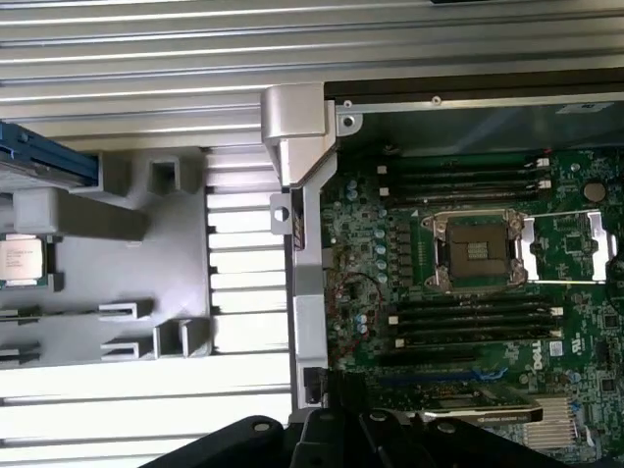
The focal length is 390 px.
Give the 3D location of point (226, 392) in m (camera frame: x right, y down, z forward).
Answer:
(-0.083, 0.154, 0.371)

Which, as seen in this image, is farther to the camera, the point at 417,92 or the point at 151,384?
the point at 151,384

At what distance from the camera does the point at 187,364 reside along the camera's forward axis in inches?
14.70

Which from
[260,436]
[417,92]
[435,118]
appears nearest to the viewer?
[260,436]

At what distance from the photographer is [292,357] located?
0.361m

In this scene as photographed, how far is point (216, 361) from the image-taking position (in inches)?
14.69

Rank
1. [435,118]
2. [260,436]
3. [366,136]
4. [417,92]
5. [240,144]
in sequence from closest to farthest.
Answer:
[260,436]
[417,92]
[435,118]
[366,136]
[240,144]

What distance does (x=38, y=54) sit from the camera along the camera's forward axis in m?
0.392

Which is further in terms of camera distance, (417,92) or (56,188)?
(56,188)

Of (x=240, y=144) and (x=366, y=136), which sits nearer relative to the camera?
(x=366, y=136)

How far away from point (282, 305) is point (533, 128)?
0.264m

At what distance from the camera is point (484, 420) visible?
0.287 m

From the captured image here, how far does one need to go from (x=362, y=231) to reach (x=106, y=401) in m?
0.300

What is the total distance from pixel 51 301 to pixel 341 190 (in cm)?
30.0

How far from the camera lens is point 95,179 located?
0.339 meters

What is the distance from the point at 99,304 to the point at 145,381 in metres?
0.087

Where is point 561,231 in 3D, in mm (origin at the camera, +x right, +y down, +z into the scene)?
(238, -3, 366)

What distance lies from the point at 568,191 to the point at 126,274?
1.421 feet

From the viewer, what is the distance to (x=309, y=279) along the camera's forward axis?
21.8 centimetres

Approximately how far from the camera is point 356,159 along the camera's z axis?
352 millimetres

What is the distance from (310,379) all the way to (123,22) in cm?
40.0

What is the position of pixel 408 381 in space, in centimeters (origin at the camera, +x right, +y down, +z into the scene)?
(8.9, 13.6, 35.3)

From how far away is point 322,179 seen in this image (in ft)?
0.751
